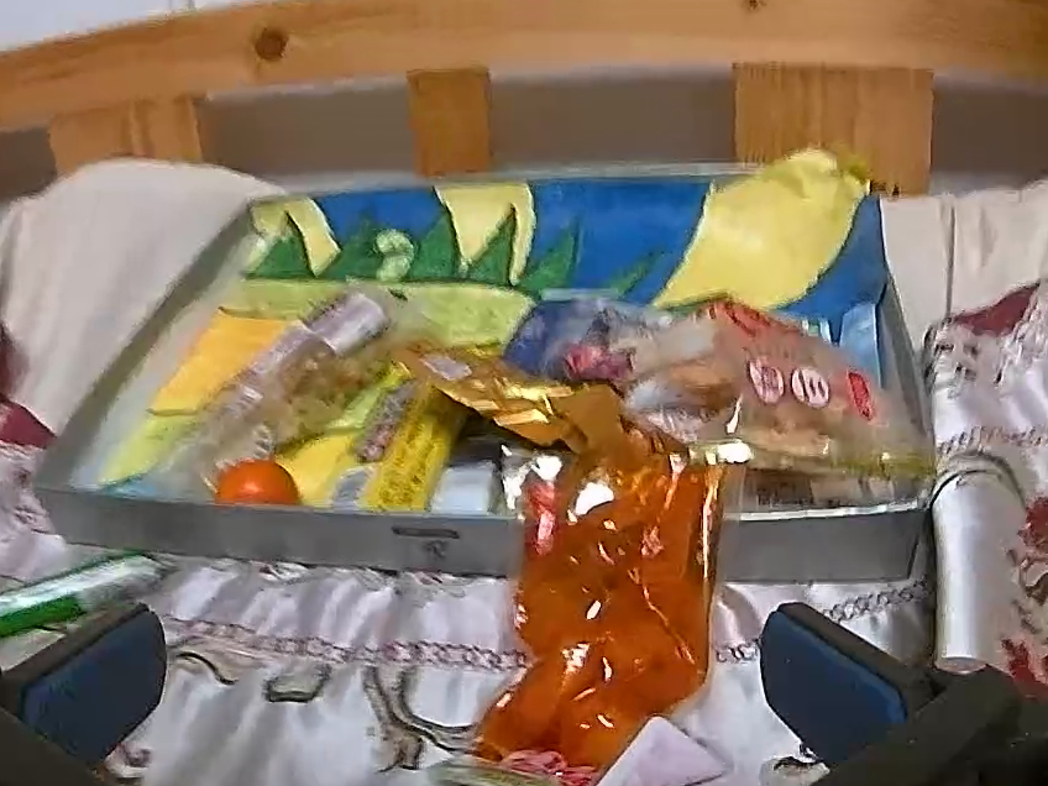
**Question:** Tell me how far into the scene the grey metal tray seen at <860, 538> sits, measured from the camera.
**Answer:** About 0.270 meters from the camera.

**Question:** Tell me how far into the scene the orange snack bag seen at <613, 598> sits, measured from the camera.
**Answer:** About 0.262 meters from the camera.

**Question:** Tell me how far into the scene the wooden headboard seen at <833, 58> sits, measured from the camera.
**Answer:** About 0.461 meters from the camera.

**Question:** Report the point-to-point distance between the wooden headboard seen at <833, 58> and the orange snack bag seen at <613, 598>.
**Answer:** Around 0.355 meters.

